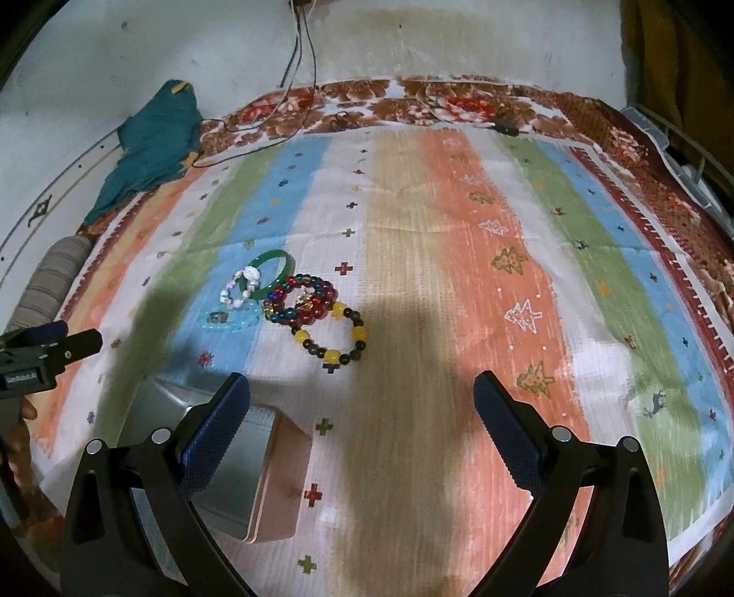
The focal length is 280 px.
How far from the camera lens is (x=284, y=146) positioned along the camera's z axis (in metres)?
0.59

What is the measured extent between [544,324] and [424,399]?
14.4 cm

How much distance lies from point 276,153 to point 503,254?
539 mm

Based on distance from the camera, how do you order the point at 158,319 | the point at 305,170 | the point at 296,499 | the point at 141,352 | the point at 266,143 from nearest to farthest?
the point at 296,499 < the point at 141,352 < the point at 158,319 < the point at 305,170 < the point at 266,143

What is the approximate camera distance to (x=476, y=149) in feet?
1.59

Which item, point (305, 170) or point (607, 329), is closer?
point (607, 329)

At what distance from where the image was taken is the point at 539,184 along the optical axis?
1.311ft

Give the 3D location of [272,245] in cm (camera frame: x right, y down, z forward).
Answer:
(-12.4, -7.3, 35.6)

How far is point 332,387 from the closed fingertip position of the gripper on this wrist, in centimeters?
11.3

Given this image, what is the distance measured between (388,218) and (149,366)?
1.162 ft

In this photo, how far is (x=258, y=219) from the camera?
40.5 cm

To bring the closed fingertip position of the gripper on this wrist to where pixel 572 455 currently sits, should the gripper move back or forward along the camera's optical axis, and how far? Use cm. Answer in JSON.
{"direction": "back", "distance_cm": 7.7}

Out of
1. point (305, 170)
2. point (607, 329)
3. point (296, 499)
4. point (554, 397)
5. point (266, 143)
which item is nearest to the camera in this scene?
point (296, 499)

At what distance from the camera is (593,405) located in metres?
0.18

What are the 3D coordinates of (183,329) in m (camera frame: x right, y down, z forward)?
(-0.220, 0.036, 0.288)

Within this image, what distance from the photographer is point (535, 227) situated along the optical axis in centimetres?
32.9

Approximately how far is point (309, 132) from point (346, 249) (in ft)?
1.64

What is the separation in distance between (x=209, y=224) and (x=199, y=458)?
0.46 m

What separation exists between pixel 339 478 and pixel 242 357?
152mm

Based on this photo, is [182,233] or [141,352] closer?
[141,352]

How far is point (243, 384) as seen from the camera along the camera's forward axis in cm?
10.2

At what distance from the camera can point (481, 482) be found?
0.543 ft

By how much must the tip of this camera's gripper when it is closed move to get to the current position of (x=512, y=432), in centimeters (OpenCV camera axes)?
(4.5, 0.5, -5.6)

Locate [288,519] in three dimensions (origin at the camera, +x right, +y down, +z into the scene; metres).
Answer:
(-0.054, 0.150, 0.146)

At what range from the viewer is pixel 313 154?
532 mm

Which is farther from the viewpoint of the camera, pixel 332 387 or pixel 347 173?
pixel 347 173

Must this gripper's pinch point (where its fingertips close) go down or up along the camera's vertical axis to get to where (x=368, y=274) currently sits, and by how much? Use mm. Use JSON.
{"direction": "up", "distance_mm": 64}
